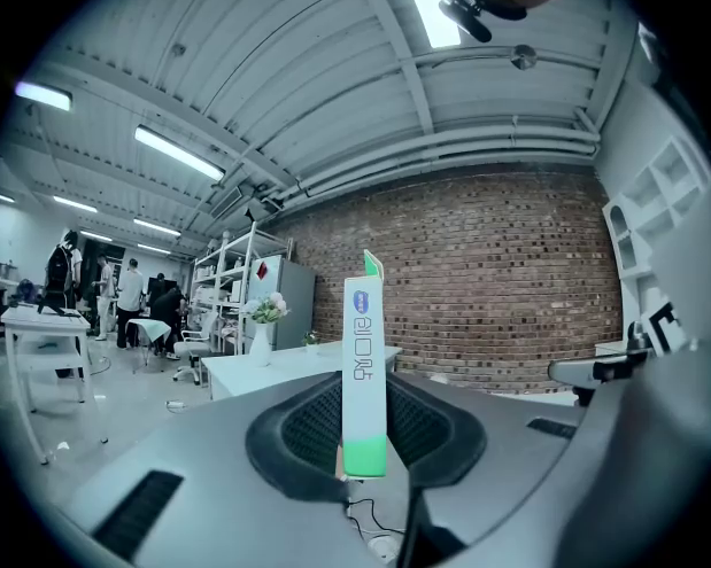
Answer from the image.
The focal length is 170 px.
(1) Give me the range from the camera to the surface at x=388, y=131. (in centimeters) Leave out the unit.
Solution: 153.6
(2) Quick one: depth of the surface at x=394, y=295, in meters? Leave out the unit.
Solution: 1.626
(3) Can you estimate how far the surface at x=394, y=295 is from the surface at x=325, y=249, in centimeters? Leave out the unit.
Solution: 105.5
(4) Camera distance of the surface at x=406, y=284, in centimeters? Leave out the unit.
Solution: 158.7
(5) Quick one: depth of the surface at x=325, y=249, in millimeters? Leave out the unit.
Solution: 2137
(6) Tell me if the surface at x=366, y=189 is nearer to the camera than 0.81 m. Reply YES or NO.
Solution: NO
